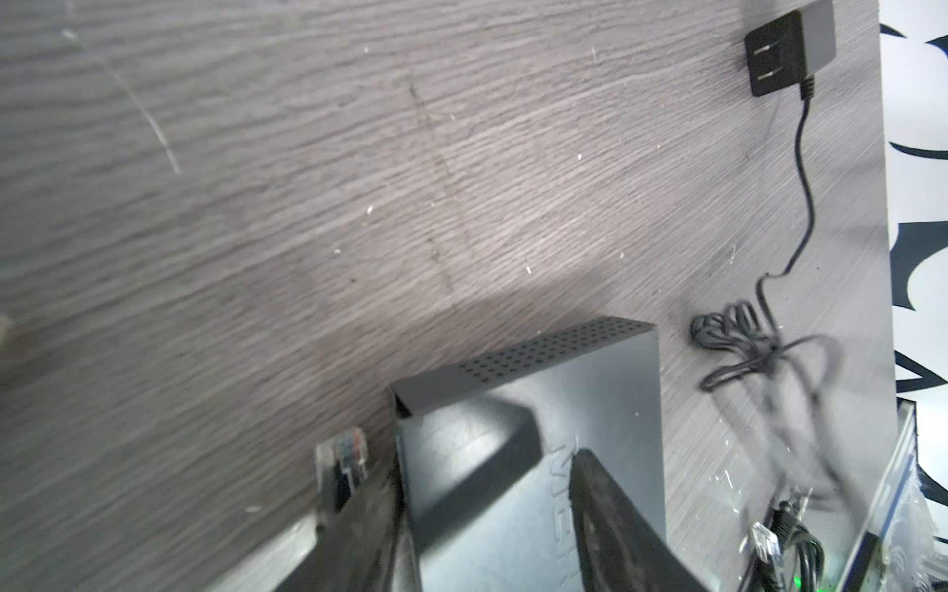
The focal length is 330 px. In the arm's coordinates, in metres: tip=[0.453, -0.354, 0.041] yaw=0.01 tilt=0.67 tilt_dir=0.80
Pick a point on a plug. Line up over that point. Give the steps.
Plug: pixel (791, 46)
Where the gripper would land: (482, 473)
Gap right in the picture ≈ 0.202 m
Gap up in the picture ≈ 0.176 m
Picture right, in the arm's axes = (cos(yaw), sin(yaw)) = (cos(0.01), sin(0.01)) = (1.000, 0.010)
Picture up, in the arm's axes = (-sin(yaw), cos(yaw)) = (-0.010, 1.000)
Move = gap right × picture right + gap up × picture up = 0.202 × (1.000, 0.010) + 0.176 × (-0.010, 1.000) = (0.200, 0.178) m
Goal = tip + move = (0.453, -0.354) + (0.200, 0.178) = (0.653, -0.176) m
Distance to move = √(0.200² + 0.178²) = 0.268 m
Lined up already (within 0.02 m)? 0.268 ≥ 0.02, so no
